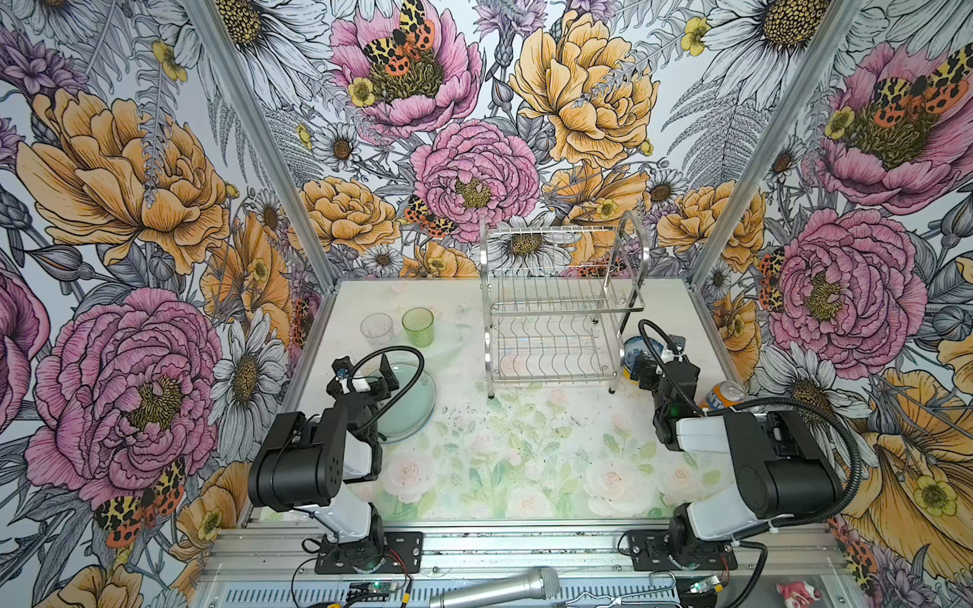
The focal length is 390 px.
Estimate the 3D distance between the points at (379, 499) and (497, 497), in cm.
25.2
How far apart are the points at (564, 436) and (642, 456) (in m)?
0.18
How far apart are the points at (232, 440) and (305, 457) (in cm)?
48.7
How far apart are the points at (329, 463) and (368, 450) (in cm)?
23.1
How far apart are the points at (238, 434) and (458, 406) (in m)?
0.48
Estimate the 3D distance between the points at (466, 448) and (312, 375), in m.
0.46
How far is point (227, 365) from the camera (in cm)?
80.8
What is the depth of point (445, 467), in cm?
86.5
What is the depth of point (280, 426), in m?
0.52
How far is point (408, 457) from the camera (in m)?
0.88
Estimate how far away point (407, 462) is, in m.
0.87
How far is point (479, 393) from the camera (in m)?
0.98
